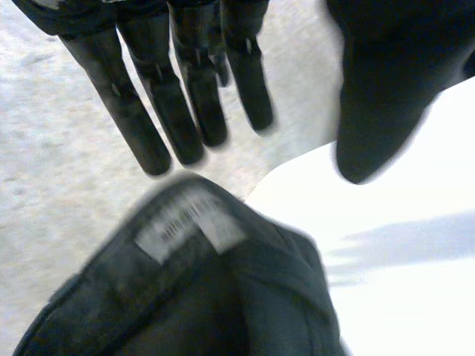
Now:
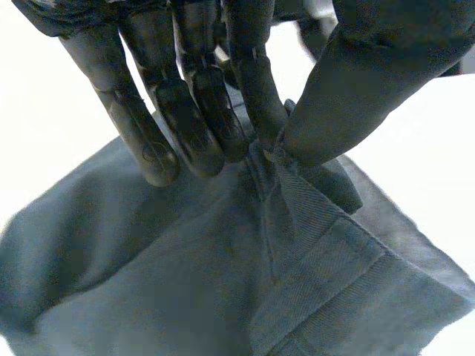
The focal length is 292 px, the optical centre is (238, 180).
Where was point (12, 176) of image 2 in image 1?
out of view
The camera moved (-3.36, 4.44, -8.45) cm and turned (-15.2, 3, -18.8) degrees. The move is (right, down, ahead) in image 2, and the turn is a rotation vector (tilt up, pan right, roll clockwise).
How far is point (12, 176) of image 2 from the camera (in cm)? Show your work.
Match in image 1: out of view, so can't triangulate
Depth by eye ≈ 55.8 cm
